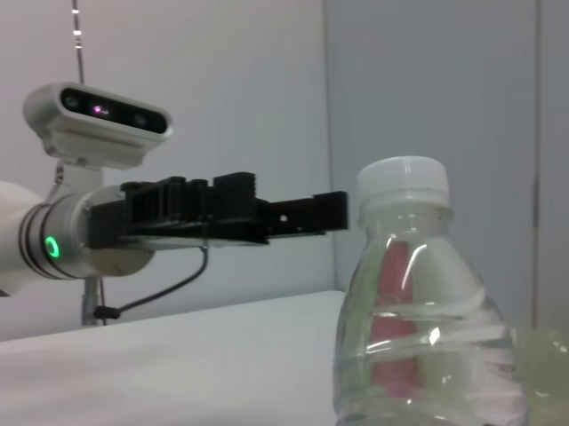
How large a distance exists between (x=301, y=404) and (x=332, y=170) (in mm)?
460

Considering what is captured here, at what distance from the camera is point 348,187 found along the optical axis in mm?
858

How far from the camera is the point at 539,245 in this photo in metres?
0.56

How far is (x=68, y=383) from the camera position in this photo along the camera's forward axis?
0.57m

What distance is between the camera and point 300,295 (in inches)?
35.41

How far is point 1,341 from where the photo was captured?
749 millimetres

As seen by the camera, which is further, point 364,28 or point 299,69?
point 299,69

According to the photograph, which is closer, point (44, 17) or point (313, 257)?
point (44, 17)

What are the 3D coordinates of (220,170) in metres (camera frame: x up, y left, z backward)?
(0.070, 0.113, -0.862)

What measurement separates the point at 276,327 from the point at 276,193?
254 mm

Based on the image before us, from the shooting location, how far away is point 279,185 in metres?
0.90

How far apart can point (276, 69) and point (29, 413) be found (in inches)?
23.66

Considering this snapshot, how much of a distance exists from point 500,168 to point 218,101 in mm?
445

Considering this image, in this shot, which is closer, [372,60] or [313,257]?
[372,60]

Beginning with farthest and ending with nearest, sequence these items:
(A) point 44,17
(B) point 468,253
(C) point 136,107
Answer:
(A) point 44,17 > (B) point 468,253 > (C) point 136,107

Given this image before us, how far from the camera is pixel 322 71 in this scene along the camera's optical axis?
891 mm

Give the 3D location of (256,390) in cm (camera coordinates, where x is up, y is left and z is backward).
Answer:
(-18.0, 3.5, -55.1)

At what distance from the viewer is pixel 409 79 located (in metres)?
0.70

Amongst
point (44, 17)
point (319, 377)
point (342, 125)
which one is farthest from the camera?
point (342, 125)

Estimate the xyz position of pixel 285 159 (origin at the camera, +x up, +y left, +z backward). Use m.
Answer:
(0.093, 0.008, -0.902)

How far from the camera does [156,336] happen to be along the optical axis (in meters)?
0.71

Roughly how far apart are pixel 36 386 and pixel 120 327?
0.622 ft

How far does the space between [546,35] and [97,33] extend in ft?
1.91
